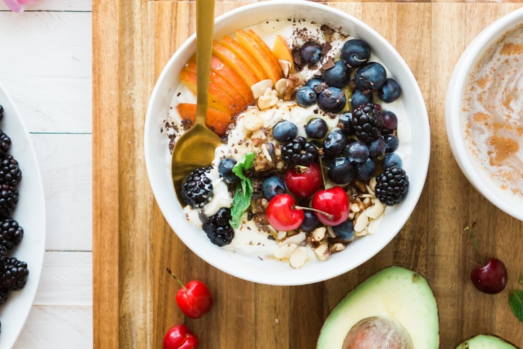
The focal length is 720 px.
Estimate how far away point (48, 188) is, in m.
0.467
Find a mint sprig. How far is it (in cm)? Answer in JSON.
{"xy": [241, 190], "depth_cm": 39.3}
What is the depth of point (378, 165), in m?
0.403
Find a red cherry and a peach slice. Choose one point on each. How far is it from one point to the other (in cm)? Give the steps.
Red cherry: pixel (193, 297), depth ~ 42.4 cm
Peach slice: pixel (210, 118), depth ~ 40.5 cm
Difference in the image plane ~ 10.5 cm
Depth difference = 42.4 - 40.5 = 1.9 cm
Straight-line distance = sqrt(difference in the image plane**2 + depth difference**2) = sqrt(10.5**2 + 1.9**2) = 10.7 cm
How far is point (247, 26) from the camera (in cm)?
41.0
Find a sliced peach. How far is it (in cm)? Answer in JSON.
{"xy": [213, 94], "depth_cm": 40.5}
